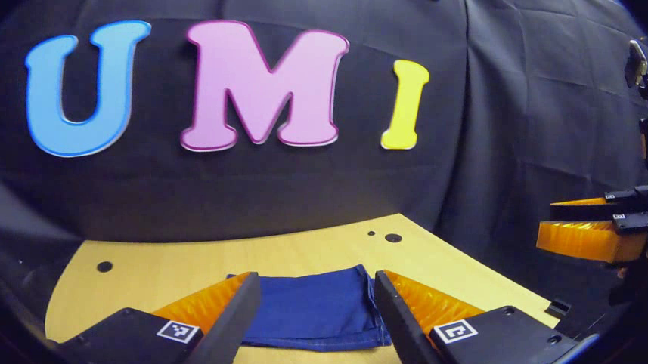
Query: Which is further into the scene, the wooden table at <169, 271> or pixel <445, 102>?
Result: pixel <445, 102>
Query: Depth reading at pixel <131, 129>?
Result: 14.2 in
Query: Which sits closer to the camera, pixel <226, 331> or the blue jeans, in this frame?
Result: pixel <226, 331>
